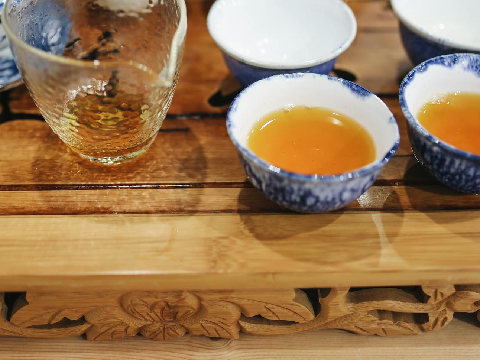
[request] How far should the jaws open to grab the blue speckled teacup seen at column 311, row 96 (inches)?
[reply] 2.5 inches
[request] Depth reading at the blue speckled teacup seen at column 311, row 96 (inches)?
[reply] 15.6 inches
